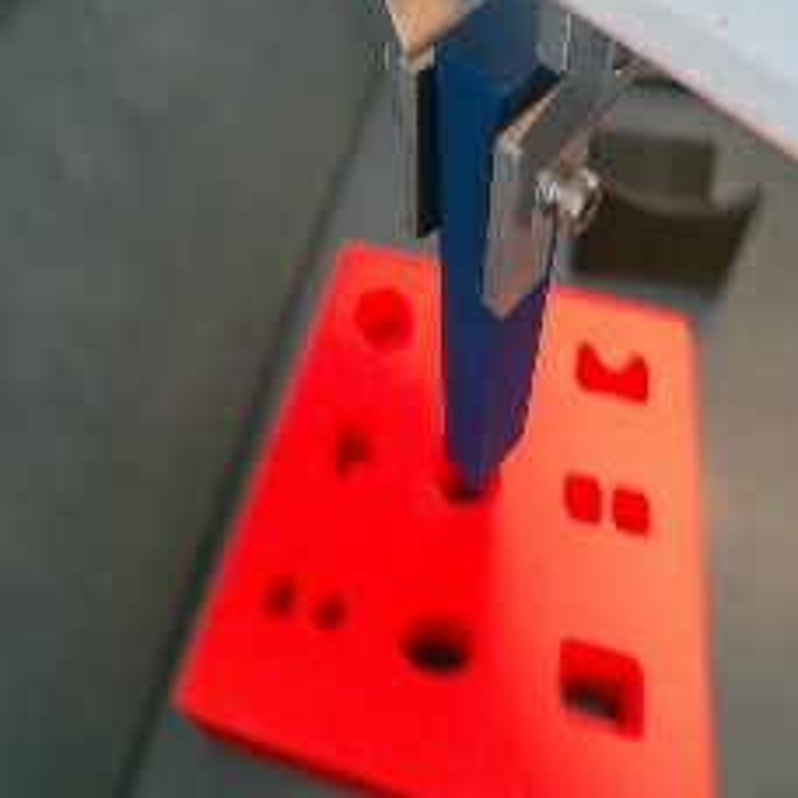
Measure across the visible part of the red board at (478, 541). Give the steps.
True size ≈ 22.9 cm
Opposite edges: (252, 493), (700, 589)
Size in the image = √((700 − 252)² + (589 − 493)²) = 458 px
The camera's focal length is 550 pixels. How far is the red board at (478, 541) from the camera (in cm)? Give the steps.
Depth = focal length × true size ÷ size in the image = 550 × 22.9 ÷ 458 = 27.5 cm
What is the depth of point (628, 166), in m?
0.472
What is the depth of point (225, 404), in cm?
35.4
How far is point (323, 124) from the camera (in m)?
0.487
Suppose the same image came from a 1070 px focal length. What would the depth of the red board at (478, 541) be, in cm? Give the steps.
Depth = focal length × true size ÷ size in the image = 1070 × 22.9 ÷ 458 = 53.5 cm
